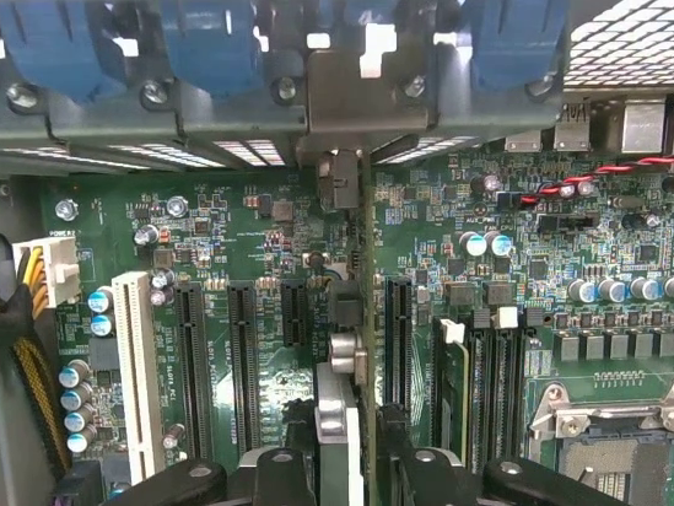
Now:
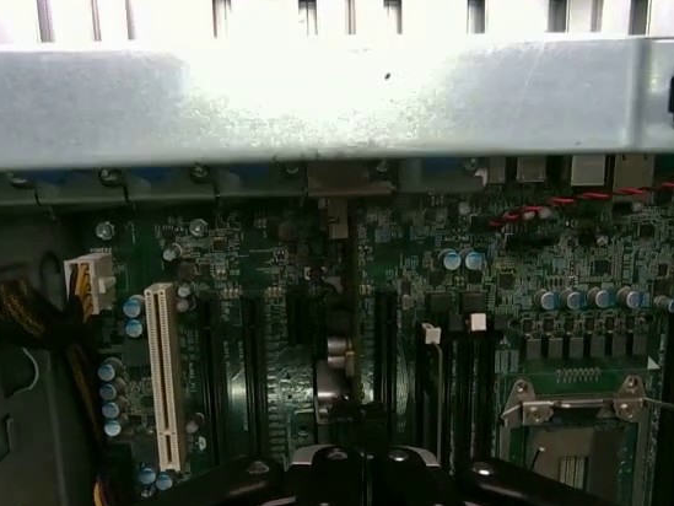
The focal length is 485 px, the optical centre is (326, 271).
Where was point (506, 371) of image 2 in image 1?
[536, 375]
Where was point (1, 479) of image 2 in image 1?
out of view
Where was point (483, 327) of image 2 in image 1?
[513, 323]
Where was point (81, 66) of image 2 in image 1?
out of view
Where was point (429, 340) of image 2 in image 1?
[450, 339]
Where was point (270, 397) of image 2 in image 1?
[263, 406]
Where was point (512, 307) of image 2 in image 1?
[544, 300]
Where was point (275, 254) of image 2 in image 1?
[268, 238]
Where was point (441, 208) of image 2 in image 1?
[463, 183]
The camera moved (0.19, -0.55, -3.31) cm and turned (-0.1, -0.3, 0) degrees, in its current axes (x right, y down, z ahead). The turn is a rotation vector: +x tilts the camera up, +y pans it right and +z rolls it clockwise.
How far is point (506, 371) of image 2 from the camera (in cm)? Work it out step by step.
In image 1: (536, 375)
Lens distortion: small
Without the rotation = (536, 375) rotated by (0.1, 0.3, 0) degrees = (539, 374)
Disparity in x = 539 - 506 = 33 px
Pixels from centre = 539 - 326 = 213 px
Depth = (focal length · move right - pixels from centre · move ahead) / disparity = (485 · 0.19 - 213 · (-3.31)) / 33 = (92.15 - (-705.03)) / 33 = 797.18 / 33 = 24.2 cm
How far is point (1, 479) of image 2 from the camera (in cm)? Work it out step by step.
In image 1: out of view, so can't triangulate
Estimated depth ≈ 16.7 cm
